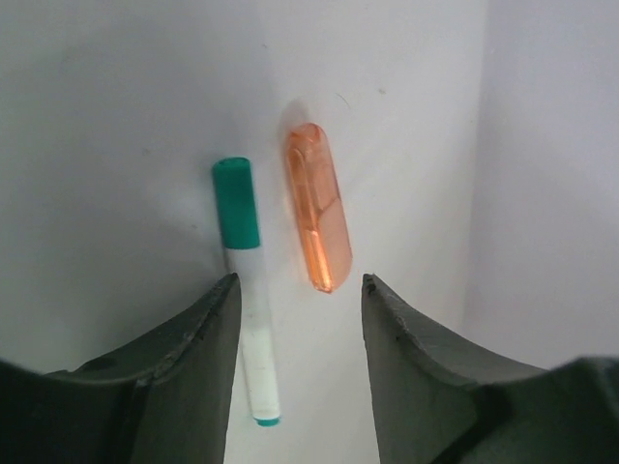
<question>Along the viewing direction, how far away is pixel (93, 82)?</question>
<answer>9.7 centimeters</answer>
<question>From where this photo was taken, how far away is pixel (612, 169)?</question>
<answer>45.6 centimeters</answer>
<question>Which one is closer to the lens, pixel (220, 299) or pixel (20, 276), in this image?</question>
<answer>pixel (20, 276)</answer>
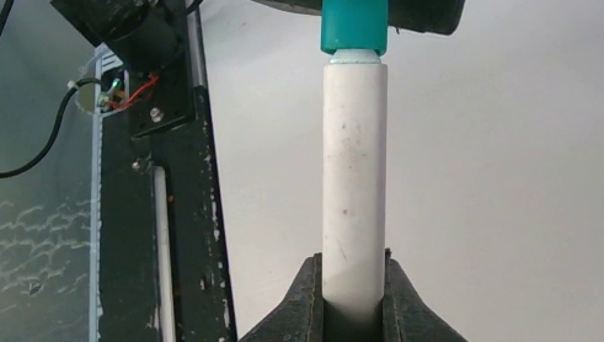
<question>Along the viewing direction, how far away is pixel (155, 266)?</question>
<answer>47.7 centimeters</answer>
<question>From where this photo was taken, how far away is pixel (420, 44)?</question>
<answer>49.9 centimeters</answer>
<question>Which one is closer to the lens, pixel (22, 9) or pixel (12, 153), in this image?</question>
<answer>pixel (12, 153)</answer>
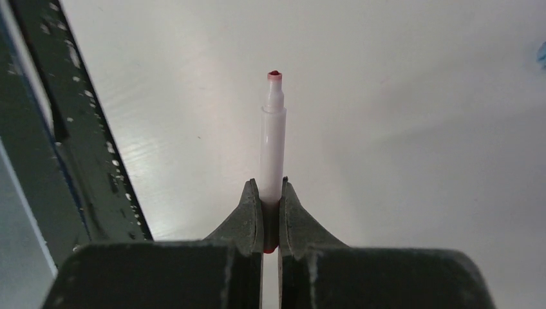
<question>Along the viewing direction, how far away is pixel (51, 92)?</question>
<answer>25.8 centimeters</answer>
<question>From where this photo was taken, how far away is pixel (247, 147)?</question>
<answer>22.5 centimeters</answer>
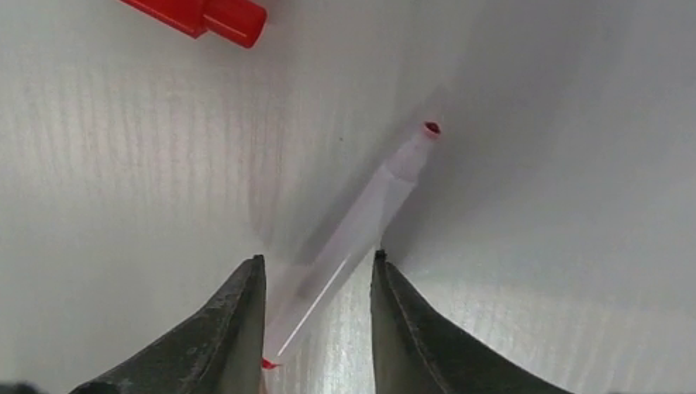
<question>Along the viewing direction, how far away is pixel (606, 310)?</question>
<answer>14.6 centimeters</answer>
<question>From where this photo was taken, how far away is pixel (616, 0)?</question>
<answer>11.3 centimeters</answer>
